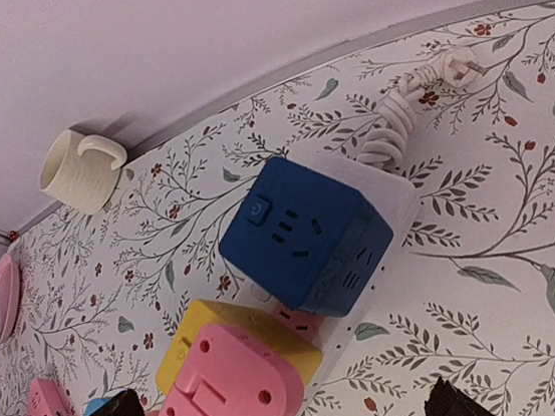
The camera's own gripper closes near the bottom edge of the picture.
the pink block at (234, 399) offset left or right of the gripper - Left by 2.0 cm
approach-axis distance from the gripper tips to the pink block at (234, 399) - 2.5 cm
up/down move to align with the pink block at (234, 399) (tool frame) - Down by 2.6 cm
